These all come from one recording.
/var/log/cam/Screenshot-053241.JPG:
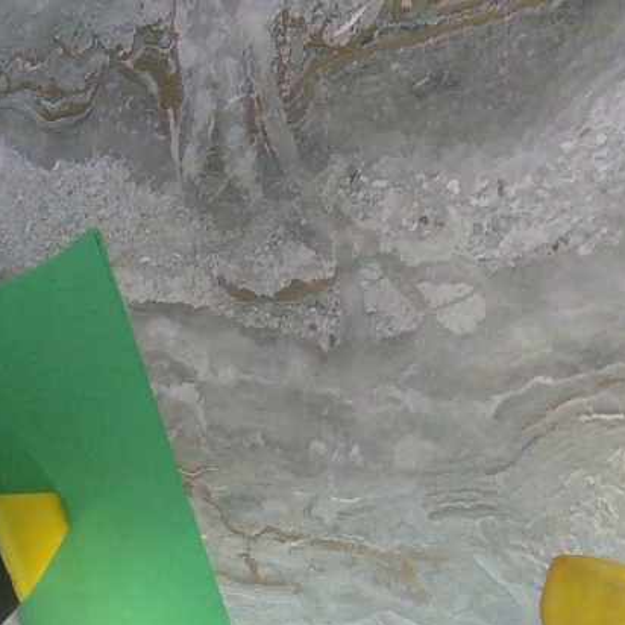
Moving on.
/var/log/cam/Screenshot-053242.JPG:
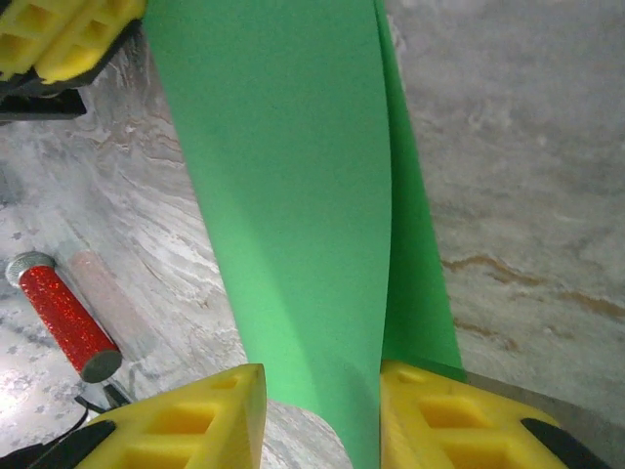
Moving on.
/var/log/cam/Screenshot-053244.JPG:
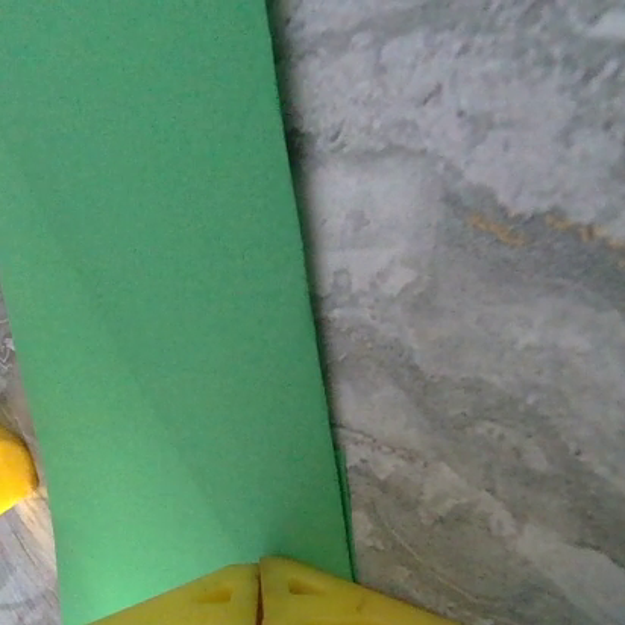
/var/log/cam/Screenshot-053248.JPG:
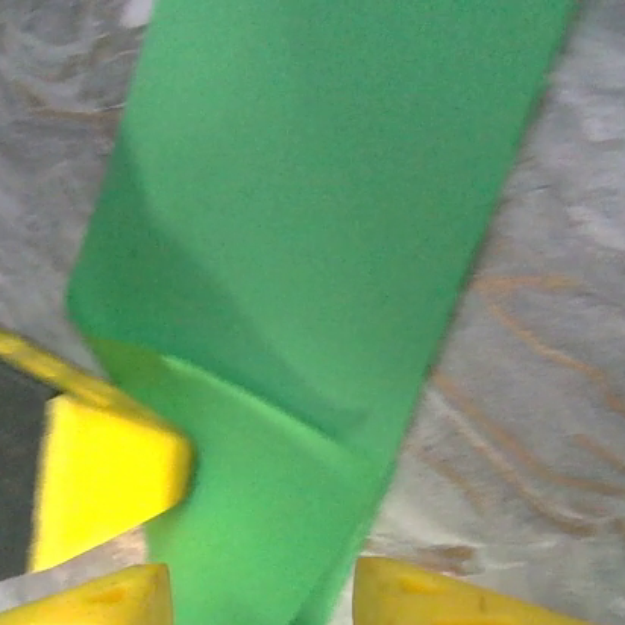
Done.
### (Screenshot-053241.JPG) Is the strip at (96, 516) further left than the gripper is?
yes

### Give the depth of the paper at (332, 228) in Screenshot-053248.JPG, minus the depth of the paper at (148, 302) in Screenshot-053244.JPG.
30 mm

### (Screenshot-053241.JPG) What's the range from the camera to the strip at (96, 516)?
229 mm

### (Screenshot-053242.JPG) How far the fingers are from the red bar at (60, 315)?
419 mm

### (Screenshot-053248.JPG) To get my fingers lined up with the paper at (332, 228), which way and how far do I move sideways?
15 mm right

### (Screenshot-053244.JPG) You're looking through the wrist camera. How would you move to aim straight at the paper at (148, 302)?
18 mm left, 40 mm up

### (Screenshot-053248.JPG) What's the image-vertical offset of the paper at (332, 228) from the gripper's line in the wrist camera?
45 mm up

